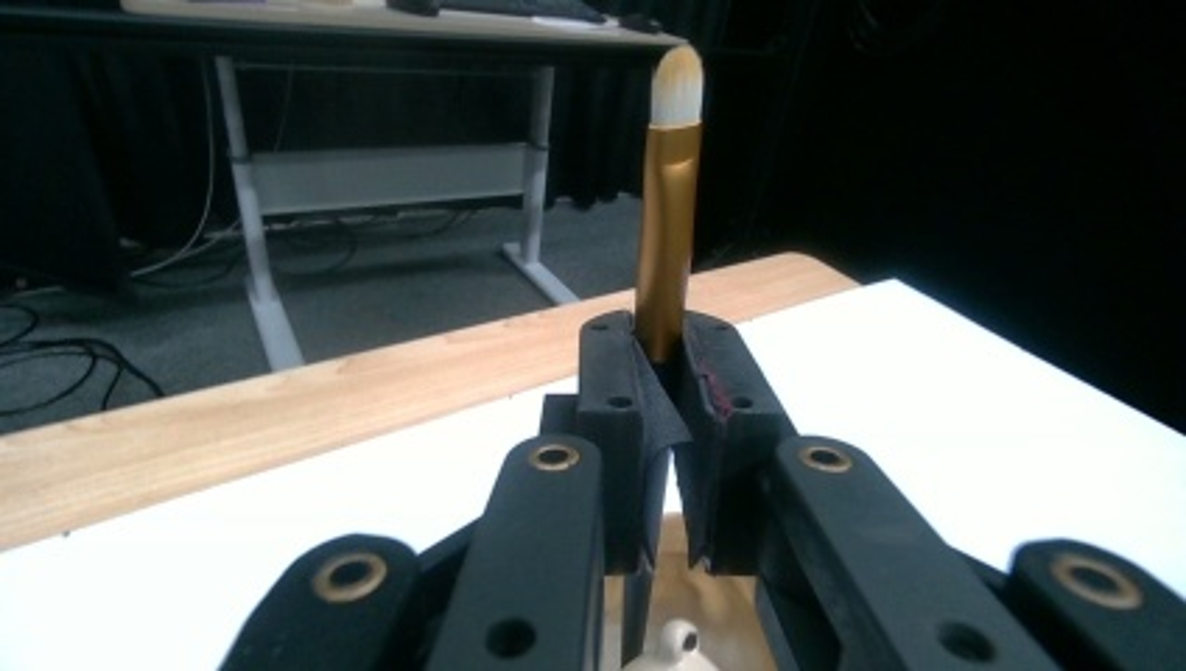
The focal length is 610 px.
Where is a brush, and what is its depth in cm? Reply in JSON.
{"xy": [667, 211], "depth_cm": 9.3}
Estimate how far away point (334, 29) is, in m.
0.844
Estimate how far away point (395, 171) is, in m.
1.583
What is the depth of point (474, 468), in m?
0.301
